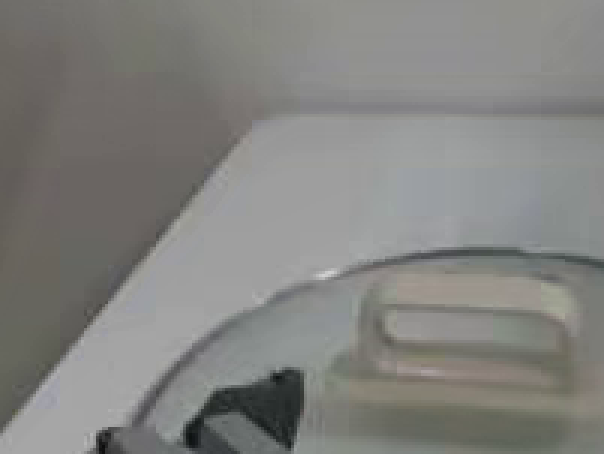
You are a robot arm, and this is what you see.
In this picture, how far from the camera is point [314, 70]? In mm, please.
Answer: That's 738 mm.
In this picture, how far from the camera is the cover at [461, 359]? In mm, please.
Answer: That's 386 mm.
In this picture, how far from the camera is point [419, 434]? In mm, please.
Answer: That's 404 mm.
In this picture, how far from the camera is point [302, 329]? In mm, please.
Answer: That's 484 mm.
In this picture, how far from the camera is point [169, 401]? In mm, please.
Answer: That's 455 mm.
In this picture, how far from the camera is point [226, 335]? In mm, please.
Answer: That's 494 mm.
